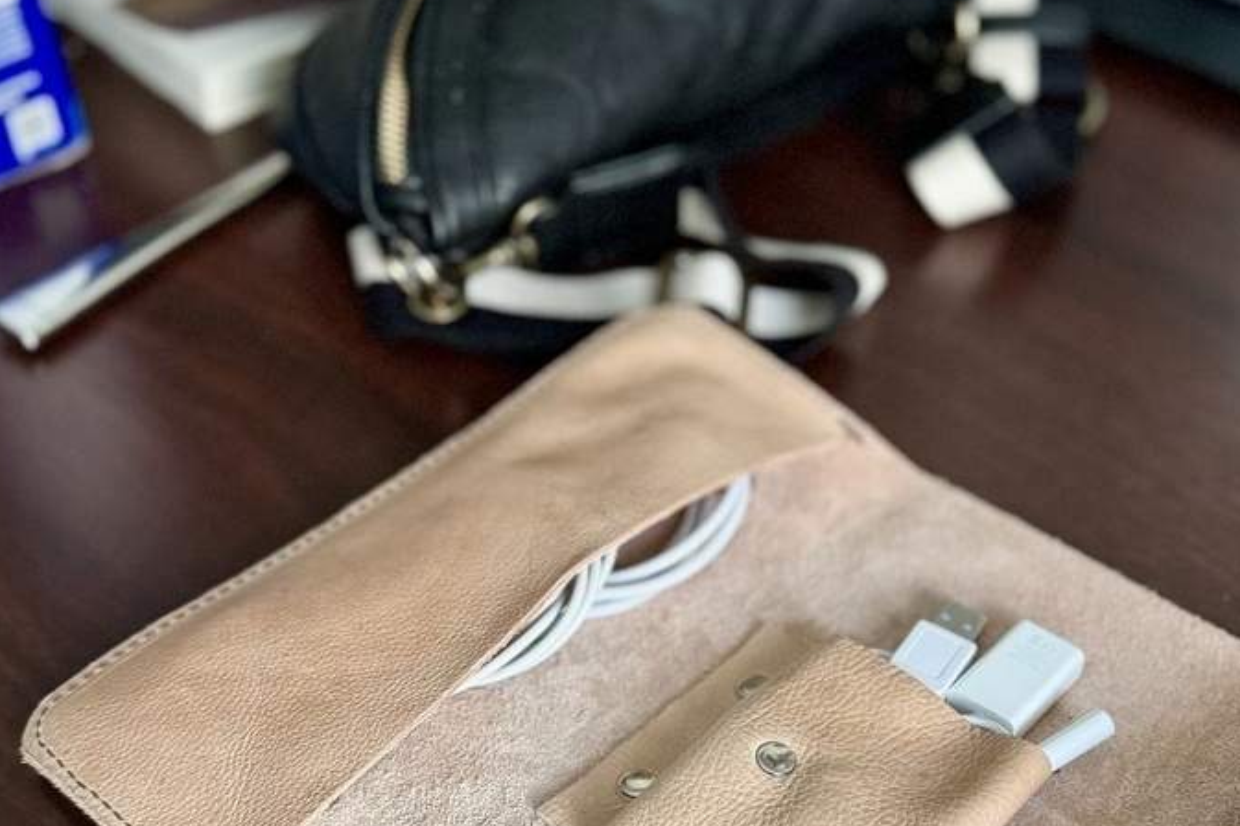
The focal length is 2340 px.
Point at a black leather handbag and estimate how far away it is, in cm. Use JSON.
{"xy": [658, 65], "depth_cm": 64.2}
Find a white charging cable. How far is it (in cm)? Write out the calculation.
Pixel: (621, 583)
Opposite edges: (457, 692), (752, 496)
Span in the image = √((752 − 457)² + (692 − 496)²) = 354 px
Real span ≈ 8.2 cm
Depth = focal length × real span / span in the image = 2340 × 8.2 / 354 = 54.2 cm
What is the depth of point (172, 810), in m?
0.491
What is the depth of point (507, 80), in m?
0.615
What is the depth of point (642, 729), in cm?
51.4
